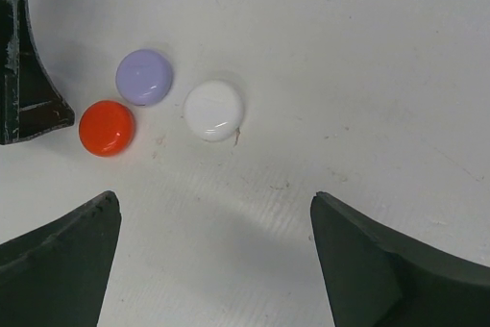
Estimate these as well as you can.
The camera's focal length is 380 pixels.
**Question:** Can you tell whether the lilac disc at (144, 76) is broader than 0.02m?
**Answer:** Yes

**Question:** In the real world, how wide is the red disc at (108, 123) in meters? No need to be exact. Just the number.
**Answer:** 0.05

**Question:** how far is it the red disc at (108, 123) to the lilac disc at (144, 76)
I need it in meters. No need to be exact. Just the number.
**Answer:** 0.05

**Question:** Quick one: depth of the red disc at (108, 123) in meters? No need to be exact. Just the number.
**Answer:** 0.32

